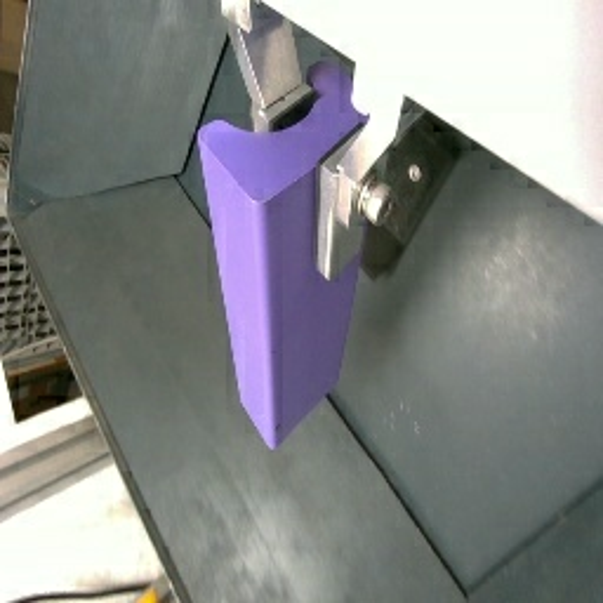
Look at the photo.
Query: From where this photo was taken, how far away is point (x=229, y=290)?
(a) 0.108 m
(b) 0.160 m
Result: b
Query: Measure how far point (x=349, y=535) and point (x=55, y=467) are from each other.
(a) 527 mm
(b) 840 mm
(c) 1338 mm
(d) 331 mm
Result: d
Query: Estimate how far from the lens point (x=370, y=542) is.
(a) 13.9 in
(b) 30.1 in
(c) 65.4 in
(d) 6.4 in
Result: a
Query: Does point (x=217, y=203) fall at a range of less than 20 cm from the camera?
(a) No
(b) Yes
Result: b
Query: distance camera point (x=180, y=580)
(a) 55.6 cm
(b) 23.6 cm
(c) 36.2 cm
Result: c
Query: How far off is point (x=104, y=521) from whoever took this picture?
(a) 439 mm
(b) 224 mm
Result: a
